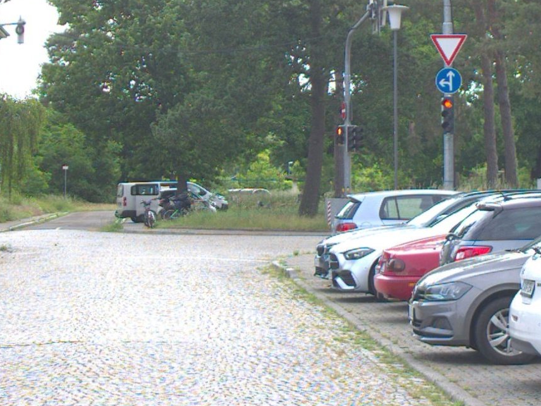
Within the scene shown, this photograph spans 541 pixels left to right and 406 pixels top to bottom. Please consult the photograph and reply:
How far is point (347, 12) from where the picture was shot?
77458 millimetres

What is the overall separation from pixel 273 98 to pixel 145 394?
2353 inches

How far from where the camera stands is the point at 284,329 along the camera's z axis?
23356mm

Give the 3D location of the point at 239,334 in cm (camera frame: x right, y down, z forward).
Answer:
(-32, 138, 2282)

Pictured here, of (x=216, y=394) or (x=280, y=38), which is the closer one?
(x=216, y=394)

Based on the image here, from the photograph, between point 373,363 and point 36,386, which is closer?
point 36,386

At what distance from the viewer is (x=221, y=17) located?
76879mm

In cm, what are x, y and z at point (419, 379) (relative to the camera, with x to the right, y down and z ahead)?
(127, 149, 1849)

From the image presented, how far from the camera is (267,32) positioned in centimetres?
7576

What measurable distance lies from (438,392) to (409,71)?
57.3 meters

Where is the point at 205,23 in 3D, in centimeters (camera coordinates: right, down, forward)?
(-233, -635, 7719)

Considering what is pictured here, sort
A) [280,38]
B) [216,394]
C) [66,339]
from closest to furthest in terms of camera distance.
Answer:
[216,394] < [66,339] < [280,38]

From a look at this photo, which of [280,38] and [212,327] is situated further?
[280,38]

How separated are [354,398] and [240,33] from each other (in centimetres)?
6185

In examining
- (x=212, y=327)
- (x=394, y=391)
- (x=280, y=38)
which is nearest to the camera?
(x=394, y=391)

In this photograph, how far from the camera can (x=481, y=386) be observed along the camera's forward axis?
57.6 ft

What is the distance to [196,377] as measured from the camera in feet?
57.0

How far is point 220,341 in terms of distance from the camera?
21714 millimetres

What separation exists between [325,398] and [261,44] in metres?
62.7

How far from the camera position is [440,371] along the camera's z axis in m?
19.0

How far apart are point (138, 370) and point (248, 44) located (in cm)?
6136

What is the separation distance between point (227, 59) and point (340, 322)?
51959mm

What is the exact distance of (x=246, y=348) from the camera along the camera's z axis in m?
20.8
